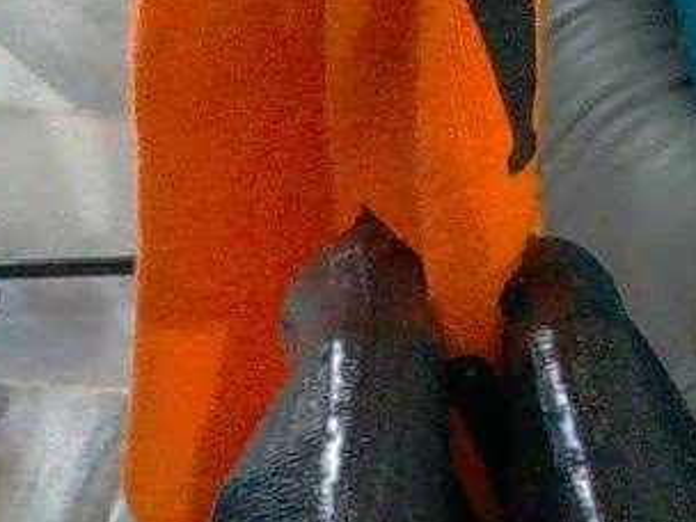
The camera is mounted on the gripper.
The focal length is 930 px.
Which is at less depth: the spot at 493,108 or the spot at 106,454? the spot at 493,108
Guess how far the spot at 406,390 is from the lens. ~67 mm
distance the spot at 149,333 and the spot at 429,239 ~54 mm
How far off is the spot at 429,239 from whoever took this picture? ~81 mm
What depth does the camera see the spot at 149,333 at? ~122 mm
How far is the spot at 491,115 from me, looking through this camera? ~78 mm
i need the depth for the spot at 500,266 ~79 mm
